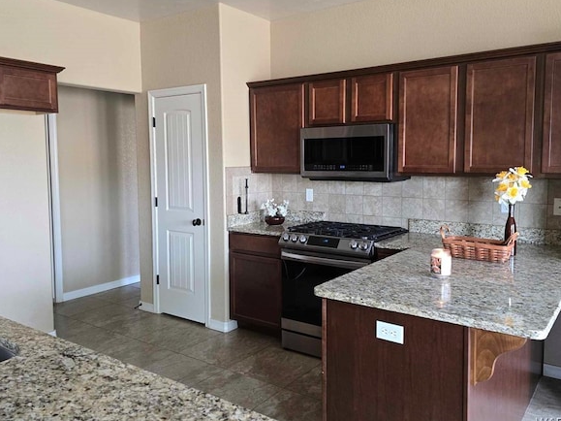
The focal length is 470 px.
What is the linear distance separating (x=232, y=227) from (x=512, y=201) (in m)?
2.23

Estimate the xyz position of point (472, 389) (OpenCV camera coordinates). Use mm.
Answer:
(743, 692, 1842)

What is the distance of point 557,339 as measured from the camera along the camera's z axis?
3.21 meters

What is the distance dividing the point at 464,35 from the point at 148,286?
11.8 ft

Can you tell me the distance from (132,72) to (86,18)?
59cm

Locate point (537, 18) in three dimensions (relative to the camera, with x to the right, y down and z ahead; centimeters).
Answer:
(171, -128, 313)

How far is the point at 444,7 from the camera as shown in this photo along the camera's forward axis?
3497 mm

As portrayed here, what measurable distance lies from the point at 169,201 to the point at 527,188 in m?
3.00

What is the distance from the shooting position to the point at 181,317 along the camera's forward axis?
177 inches

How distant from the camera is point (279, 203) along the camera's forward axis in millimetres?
4515

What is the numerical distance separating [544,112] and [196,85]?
2697 mm

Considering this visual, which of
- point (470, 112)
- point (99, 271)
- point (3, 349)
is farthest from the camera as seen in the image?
point (99, 271)

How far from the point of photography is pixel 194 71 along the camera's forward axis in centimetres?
414

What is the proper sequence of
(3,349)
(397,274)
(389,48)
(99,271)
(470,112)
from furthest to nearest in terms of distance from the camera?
(99,271) > (389,48) > (470,112) > (397,274) > (3,349)

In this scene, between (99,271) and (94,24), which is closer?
(94,24)

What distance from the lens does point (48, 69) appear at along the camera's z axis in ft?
11.5

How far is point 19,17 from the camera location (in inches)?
142

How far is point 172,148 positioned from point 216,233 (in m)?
0.91

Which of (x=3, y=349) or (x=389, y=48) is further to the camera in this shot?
(x=389, y=48)

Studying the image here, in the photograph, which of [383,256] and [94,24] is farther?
[94,24]

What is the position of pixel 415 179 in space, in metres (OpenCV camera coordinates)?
(1.05, -0.24, 3.69)

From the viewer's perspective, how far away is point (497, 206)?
3.32 metres

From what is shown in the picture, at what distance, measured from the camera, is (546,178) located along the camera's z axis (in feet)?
9.65
